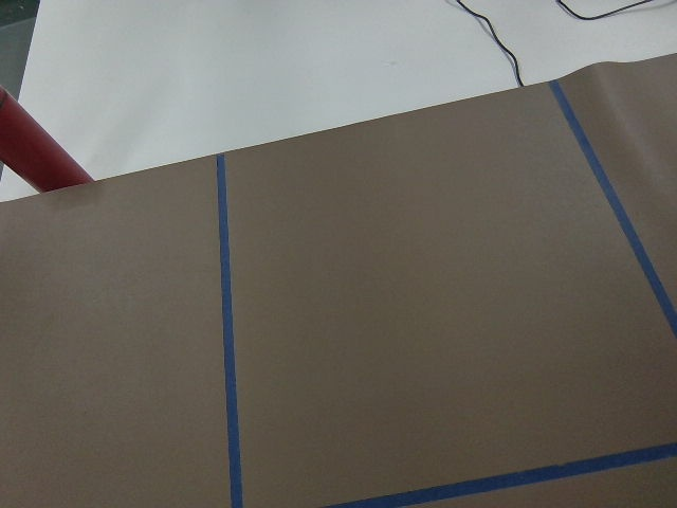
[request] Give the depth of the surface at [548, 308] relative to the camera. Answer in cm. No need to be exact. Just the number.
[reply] 45
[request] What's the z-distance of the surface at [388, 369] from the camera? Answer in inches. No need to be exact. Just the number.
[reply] 18
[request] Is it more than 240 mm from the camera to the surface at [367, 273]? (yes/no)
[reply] Yes.
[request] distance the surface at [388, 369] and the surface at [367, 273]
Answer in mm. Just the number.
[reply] 99
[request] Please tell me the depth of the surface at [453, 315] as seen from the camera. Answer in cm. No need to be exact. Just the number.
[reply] 46
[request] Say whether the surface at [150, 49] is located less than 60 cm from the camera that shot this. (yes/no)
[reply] No.
